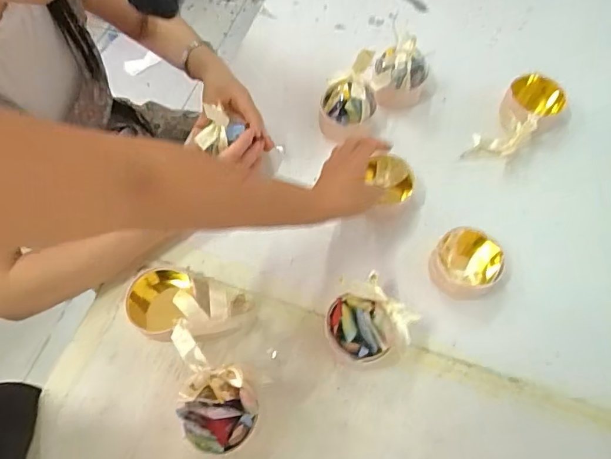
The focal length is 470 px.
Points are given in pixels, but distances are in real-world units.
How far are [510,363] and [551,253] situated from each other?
176 millimetres

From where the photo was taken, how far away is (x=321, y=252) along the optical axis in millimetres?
620

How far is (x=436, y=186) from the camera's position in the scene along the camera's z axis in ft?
2.19

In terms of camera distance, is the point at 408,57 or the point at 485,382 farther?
the point at 408,57

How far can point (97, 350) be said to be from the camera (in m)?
0.57

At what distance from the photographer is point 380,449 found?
0.52 m

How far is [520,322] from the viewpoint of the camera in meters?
0.59

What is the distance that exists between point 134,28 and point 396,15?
0.45 meters

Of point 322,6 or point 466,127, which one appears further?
point 322,6

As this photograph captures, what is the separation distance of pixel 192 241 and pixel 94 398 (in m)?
0.22

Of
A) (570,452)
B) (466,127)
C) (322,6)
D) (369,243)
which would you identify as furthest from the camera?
(322,6)

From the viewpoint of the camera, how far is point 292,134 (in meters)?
0.81

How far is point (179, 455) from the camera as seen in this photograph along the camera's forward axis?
51.9cm

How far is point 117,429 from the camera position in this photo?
1.758ft

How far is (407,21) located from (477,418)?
0.65 meters

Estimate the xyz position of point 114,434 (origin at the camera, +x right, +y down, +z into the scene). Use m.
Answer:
(-0.218, 0.233, 0.533)

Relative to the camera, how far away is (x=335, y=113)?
67.8 centimetres

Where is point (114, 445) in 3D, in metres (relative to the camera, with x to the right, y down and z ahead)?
(-0.216, 0.243, 0.528)

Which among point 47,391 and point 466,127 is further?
point 466,127

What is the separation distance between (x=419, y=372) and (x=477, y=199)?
260 mm

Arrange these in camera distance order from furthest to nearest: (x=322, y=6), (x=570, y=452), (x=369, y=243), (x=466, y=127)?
(x=322, y=6)
(x=466, y=127)
(x=369, y=243)
(x=570, y=452)

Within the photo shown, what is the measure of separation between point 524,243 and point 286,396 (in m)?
0.38

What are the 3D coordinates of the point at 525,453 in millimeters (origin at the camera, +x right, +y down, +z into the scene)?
(243, 247, 517)
